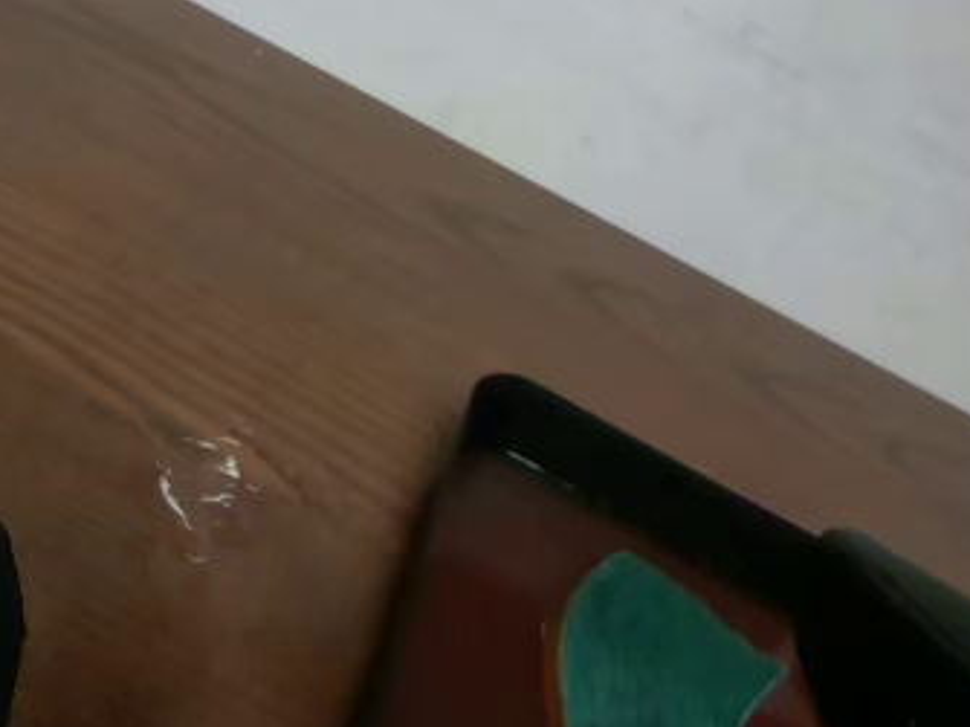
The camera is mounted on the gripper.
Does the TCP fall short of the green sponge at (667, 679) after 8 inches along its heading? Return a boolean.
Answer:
False
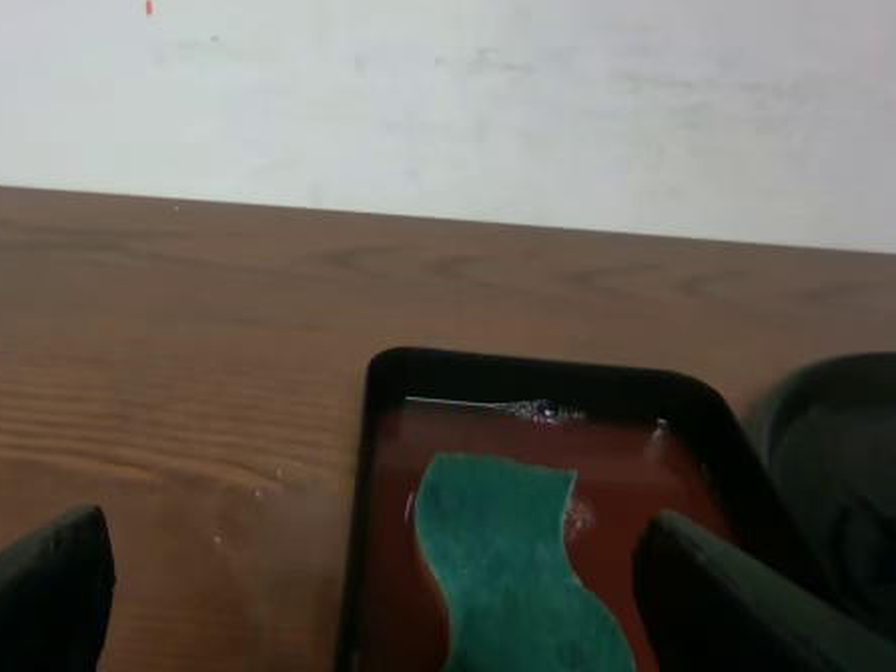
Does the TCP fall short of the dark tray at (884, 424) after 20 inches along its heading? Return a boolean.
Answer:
False
